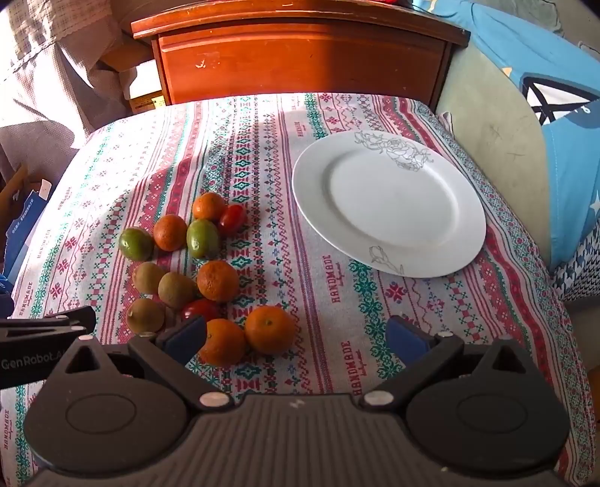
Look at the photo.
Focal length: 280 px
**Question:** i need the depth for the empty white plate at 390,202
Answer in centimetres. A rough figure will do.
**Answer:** 26

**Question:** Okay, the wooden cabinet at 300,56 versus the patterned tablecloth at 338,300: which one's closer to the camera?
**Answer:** patterned tablecloth

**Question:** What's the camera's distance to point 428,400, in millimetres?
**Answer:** 52

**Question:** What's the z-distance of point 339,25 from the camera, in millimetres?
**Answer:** 288

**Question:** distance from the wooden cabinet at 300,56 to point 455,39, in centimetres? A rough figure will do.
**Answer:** 24

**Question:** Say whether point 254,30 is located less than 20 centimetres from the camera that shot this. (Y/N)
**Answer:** N

